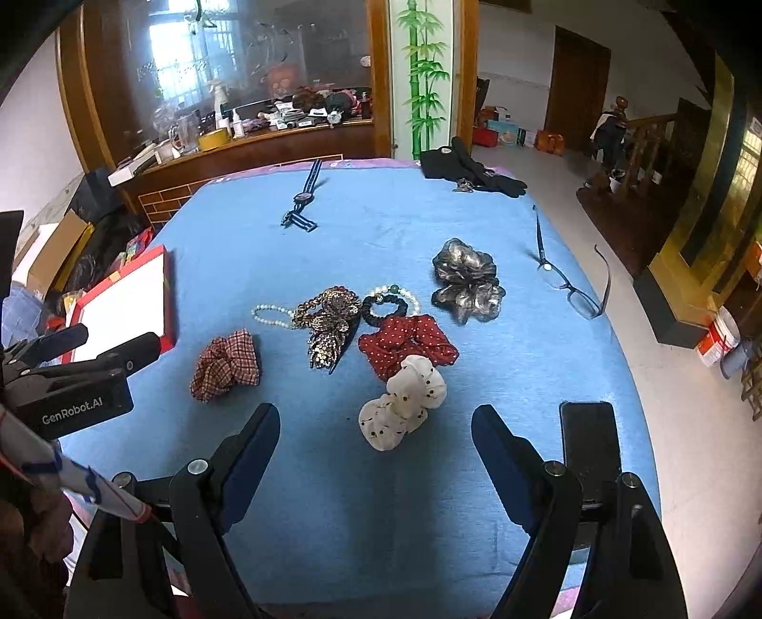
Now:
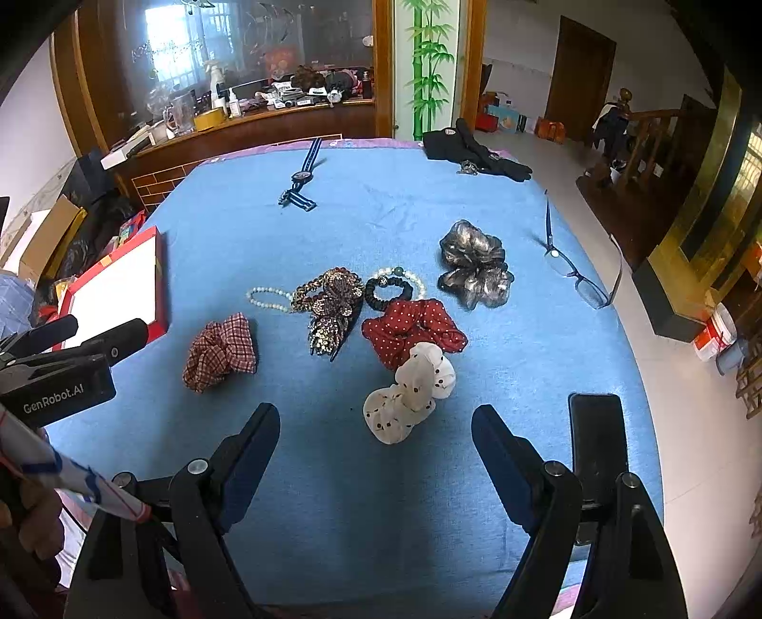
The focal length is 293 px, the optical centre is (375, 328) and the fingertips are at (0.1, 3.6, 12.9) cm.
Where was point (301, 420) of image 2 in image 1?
[300, 429]
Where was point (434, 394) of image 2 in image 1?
[425, 403]
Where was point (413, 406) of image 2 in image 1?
[403, 414]
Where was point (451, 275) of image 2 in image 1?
[444, 292]
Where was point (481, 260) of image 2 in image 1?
[473, 276]
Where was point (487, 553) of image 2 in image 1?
[478, 556]
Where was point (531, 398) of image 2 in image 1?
[522, 407]
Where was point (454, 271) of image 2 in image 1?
[446, 287]
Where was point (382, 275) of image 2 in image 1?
[378, 293]
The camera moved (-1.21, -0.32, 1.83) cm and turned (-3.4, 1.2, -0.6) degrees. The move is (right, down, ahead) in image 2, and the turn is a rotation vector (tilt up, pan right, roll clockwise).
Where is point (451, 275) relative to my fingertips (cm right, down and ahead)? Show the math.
Same point in image 1: (444, 292)
Lens distortion: too large to triangulate
Estimated depth ≈ 32.8 cm
Right of the camera ≈ 8.8 cm
Down from the camera ≈ -6.1 cm
From the fingertips = (right, down, depth) − fingertips = (8.8, -6.1, 32.8) − (0.1, 3.6, 12.9) = (8.7, -9.7, 19.9) cm
Is that point where the fingertips would close? no
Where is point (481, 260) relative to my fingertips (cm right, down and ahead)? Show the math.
Same point in image 1: (473, 276)
Lens distortion: too large to triangulate
Estimated depth ≈ 32.6 cm
Right of the camera ≈ 12.6 cm
Down from the camera ≈ -8.1 cm
From the fingertips = (right, down, depth) − fingertips = (12.6, -8.1, 32.6) − (0.1, 3.6, 12.9) = (12.5, -11.7, 19.7) cm
Is that point where the fingertips would close? no
